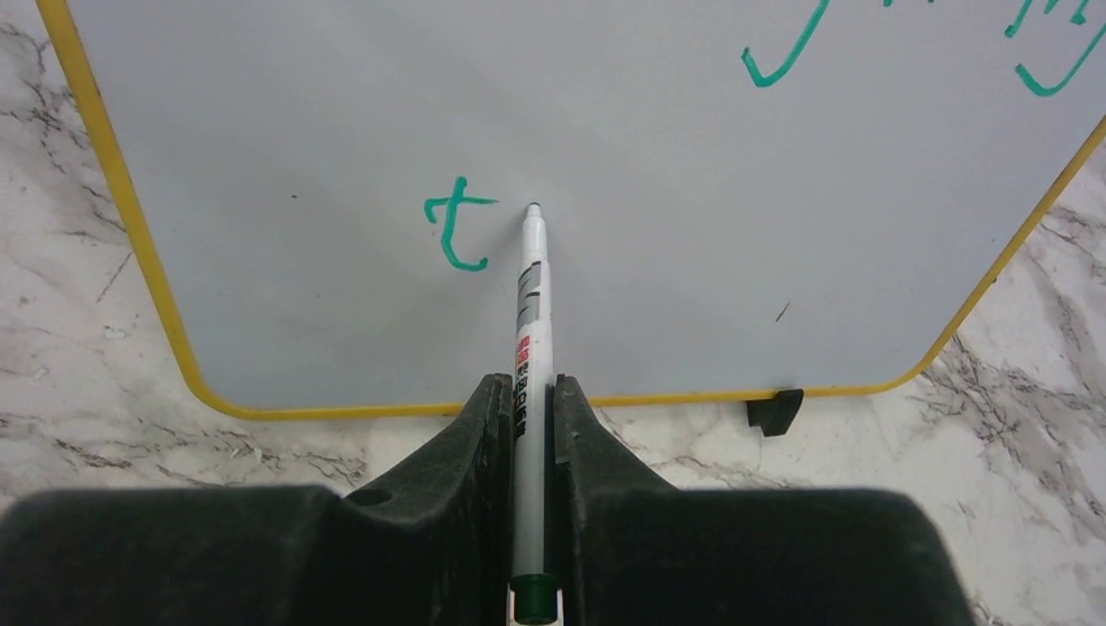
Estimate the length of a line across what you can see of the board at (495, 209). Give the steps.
Actual size ≈ 34.8 cm
Edges: (120, 209), (1045, 209)
Size in pixels = 1045 - 120 = 925 px
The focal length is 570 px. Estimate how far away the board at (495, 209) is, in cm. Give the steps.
Distance from the camera = focal length · actual size / size in pixels = 570 · 34.8 / 925 = 21.4 cm
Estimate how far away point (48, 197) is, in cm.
25.4
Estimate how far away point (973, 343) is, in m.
0.365
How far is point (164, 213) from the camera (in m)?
0.177
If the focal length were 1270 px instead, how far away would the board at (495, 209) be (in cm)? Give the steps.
Distance from the camera = focal length · actual size / size in pixels = 1270 · 34.8 / 925 = 47.8 cm
